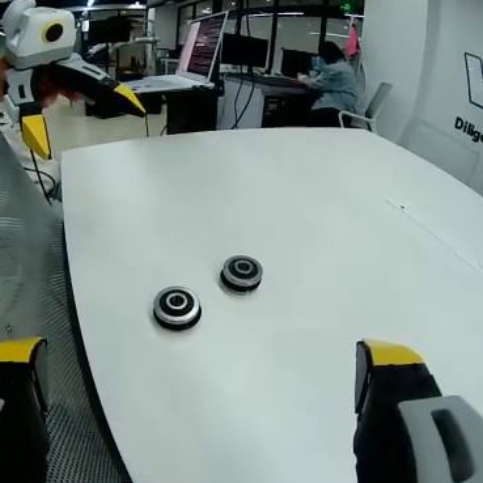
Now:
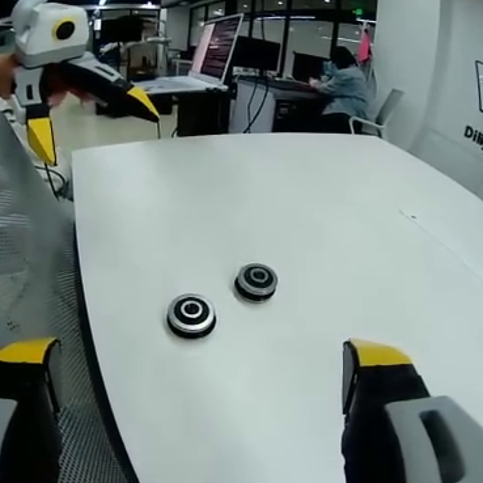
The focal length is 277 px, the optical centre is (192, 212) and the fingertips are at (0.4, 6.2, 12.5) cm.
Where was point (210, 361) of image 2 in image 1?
[197, 354]
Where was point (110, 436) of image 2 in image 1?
[102, 434]
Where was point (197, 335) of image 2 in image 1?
[183, 327]
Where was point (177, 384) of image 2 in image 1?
[164, 376]
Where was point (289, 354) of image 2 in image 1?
[277, 345]
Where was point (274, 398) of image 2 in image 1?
[262, 389]
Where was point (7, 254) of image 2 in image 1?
out of view
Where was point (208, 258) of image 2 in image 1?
[194, 254]
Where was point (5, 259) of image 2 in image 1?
out of view
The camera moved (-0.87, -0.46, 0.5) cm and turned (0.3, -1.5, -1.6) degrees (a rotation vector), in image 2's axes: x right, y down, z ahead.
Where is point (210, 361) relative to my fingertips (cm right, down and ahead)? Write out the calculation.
Same point in image 1: (197, 354)
Lens distortion: too large to triangulate
Depth by eye ≈ 20.9 cm
Right of the camera ≈ 1.5 cm
Down from the camera ≈ 12.6 cm
From the fingertips = (right, down, depth) − fingertips = (1.5, 12.6, 20.9) − (0.4, 6.2, 12.5) = (1.1, 6.4, 8.4) cm
Would the fingertips close on that exact spot? no
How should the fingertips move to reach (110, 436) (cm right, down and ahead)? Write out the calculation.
Same point in image 1: (102, 434)
Lens distortion: too large to triangulate
Depth by eye ≈ 15.5 cm
Right of the camera ≈ -6.4 cm
Down from the camera ≈ 17.4 cm
From the fingertips = (right, down, depth) − fingertips = (-6.4, 17.4, 15.5) − (0.4, 6.2, 12.5) = (-6.8, 11.2, 3.0) cm
Would the fingertips close on that exact spot? no
